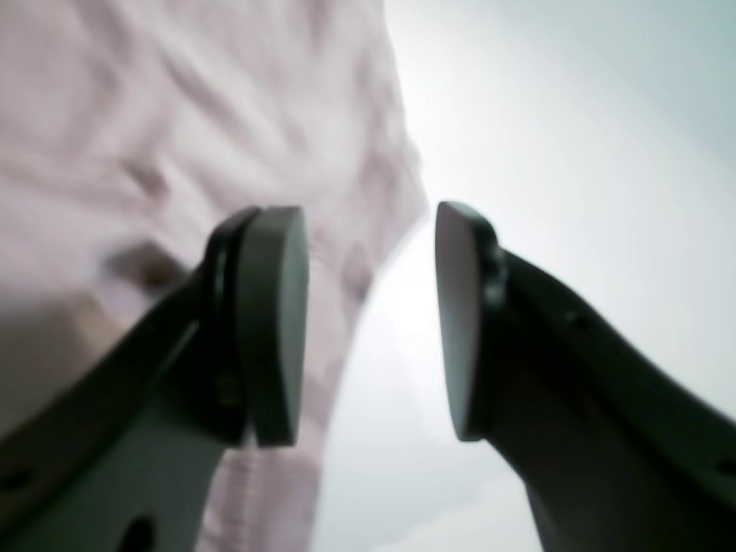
pixel (46, 344) observed depth (inches) ... 5.7
pixel (516, 530) distance from lens (inches) ... 8.4
sensor-to-pixel (549, 217) distance (inches) ... 10.4
pixel (506, 214) vs pixel (89, 136) nearer camera ... pixel (89, 136)
sensor-to-pixel (99, 47) distance (inches) ... 6.7
